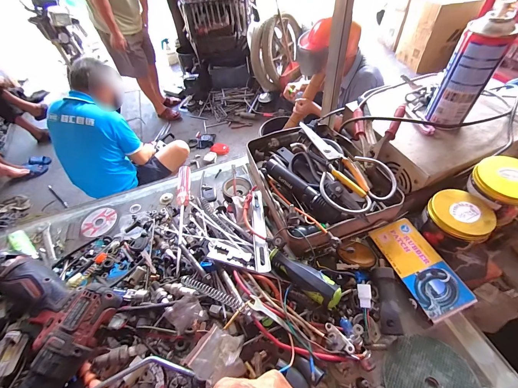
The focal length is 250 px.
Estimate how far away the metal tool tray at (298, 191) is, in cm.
44.4
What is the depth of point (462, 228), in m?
0.353
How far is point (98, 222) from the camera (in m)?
0.480
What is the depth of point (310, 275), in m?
0.330
